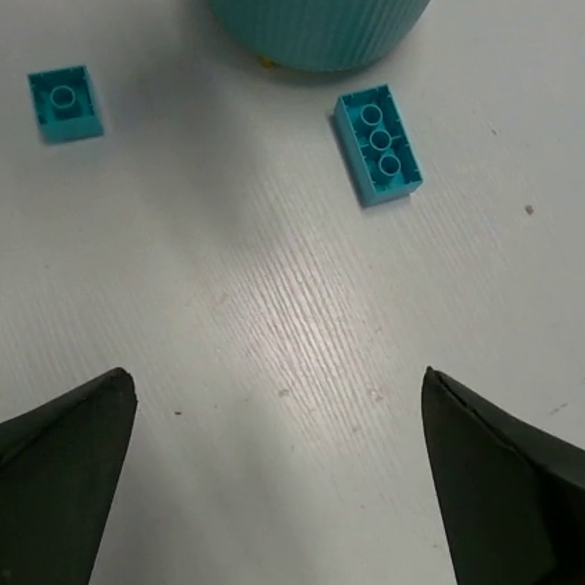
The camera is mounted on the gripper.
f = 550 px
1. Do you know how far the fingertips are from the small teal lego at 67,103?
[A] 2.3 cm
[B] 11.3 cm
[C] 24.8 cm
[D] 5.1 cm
[C]
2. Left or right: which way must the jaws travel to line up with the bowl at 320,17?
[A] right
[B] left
[A]
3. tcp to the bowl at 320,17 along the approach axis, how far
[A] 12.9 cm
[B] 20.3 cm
[B]
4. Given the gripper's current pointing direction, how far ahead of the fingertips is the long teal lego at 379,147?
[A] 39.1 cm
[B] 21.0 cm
[B]
